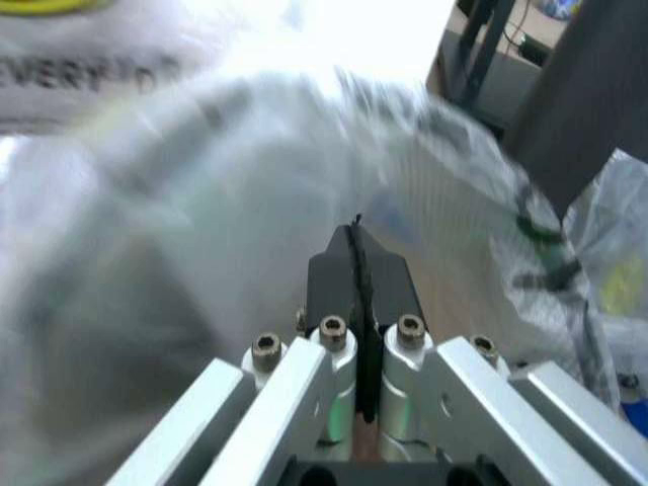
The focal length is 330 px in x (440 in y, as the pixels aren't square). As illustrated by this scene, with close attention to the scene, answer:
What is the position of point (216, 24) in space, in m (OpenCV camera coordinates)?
(-0.069, -0.110, 0.218)

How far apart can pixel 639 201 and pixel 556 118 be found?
14.6cm

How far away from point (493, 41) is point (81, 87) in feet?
3.08

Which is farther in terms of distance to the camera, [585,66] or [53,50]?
[585,66]

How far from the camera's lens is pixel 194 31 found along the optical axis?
219 millimetres

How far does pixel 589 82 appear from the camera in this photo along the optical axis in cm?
46.7

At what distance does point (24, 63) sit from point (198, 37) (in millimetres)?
104

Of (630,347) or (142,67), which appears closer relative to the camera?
(142,67)

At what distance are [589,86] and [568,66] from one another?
0.127ft

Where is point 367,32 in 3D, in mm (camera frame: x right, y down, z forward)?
(59, -198, 409)

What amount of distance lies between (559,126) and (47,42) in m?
0.62

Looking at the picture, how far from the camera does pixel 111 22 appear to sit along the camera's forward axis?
20.7 cm

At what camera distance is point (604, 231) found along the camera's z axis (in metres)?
0.51

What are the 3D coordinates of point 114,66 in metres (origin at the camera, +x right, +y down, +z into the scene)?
(-0.137, -0.089, 0.219)

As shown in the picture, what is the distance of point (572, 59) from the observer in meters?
0.48

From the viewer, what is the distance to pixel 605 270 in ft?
1.76

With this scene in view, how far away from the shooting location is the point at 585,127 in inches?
18.87

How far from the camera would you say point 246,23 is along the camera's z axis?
0.22 meters

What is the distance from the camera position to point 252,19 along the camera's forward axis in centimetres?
21.8

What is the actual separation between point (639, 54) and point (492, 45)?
18.66 inches

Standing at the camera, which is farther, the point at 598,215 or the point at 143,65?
the point at 598,215
